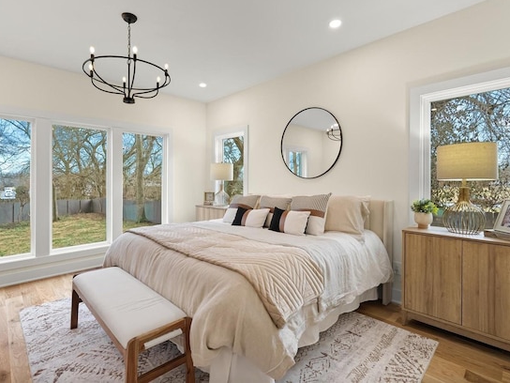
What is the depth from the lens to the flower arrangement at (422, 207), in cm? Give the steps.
Edge pixels: (410, 206), (437, 209)
True size across the line of sight ≈ 24.6 cm
Apparent size = √((437 − 410)² + (209 − 206)²) = 27 px
Focal length ≈ 270 px
Depth = focal length × true size ÷ apparent size = 270 × 24.6 ÷ 27 = 246.0 cm
